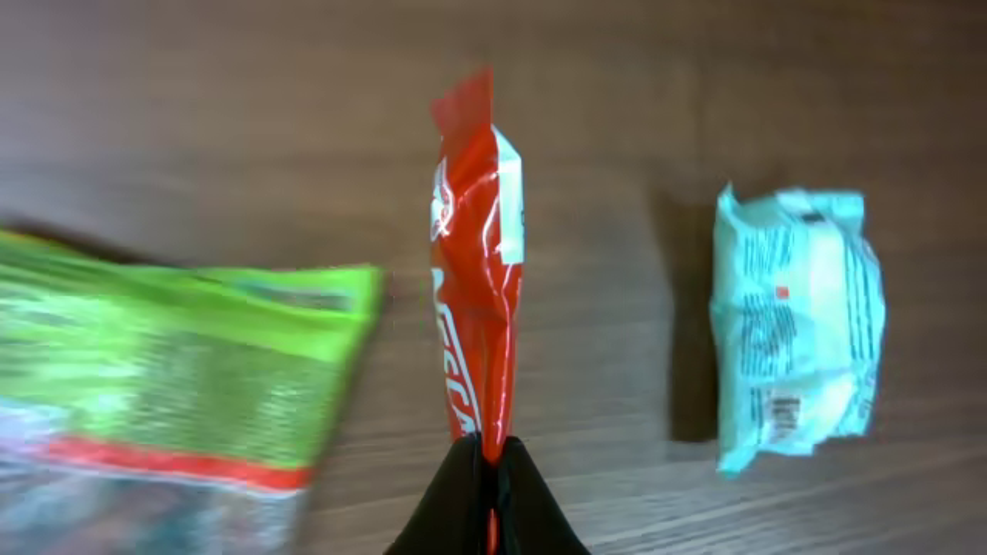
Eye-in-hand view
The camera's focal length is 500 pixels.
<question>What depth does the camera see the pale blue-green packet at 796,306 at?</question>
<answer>9 in or so.</answer>
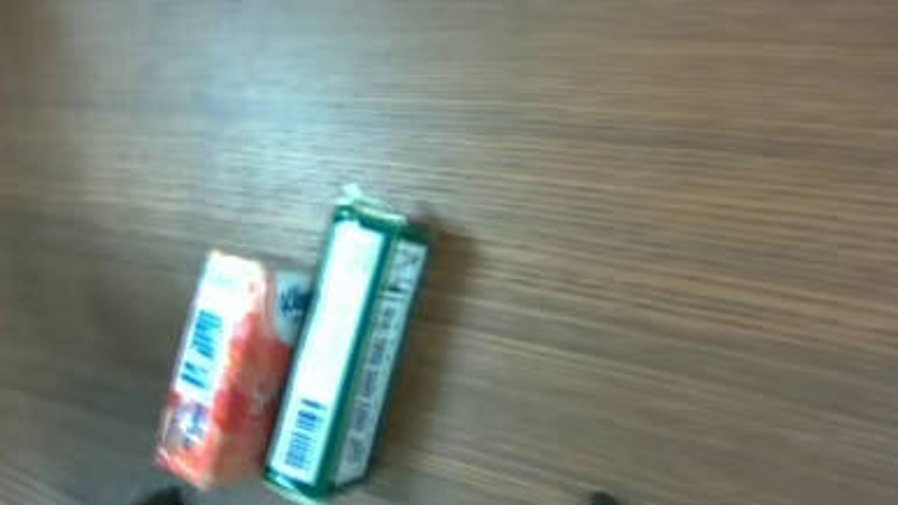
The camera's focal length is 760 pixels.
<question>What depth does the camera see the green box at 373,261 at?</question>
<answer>9 in or so.</answer>
